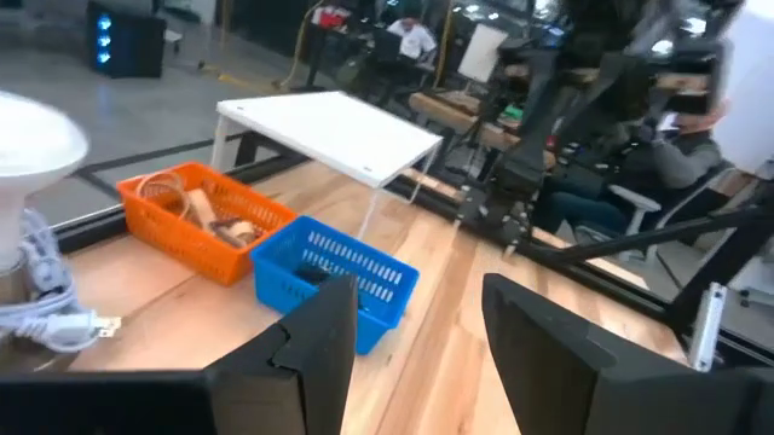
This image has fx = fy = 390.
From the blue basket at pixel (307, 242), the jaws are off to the right as seen in the photo.
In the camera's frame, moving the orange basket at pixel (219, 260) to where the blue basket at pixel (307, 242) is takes 6.7 centimetres to the right, 1.3 centimetres up and 8.9 centimetres forward.
